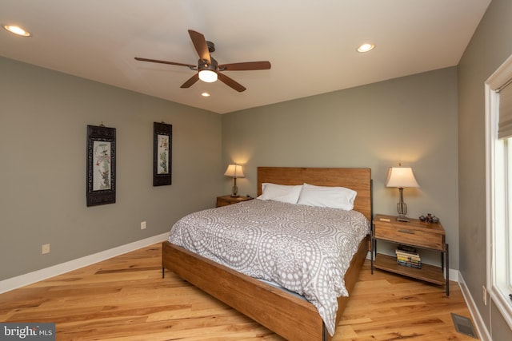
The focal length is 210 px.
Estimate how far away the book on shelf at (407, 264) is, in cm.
255.7
